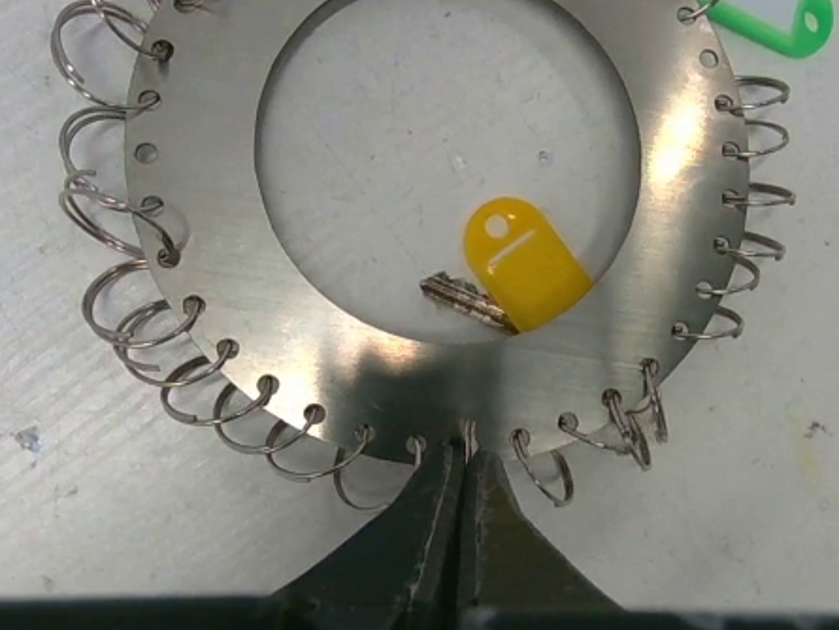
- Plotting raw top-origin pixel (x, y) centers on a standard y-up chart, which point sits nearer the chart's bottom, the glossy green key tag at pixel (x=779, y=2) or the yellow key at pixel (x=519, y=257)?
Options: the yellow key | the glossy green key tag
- the glossy green key tag
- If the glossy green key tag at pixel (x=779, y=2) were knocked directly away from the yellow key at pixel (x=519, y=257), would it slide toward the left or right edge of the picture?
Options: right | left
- right
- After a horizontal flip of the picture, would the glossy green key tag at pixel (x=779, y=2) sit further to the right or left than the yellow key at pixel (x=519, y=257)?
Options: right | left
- left
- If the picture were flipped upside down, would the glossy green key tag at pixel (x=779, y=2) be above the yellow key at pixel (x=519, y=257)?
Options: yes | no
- no
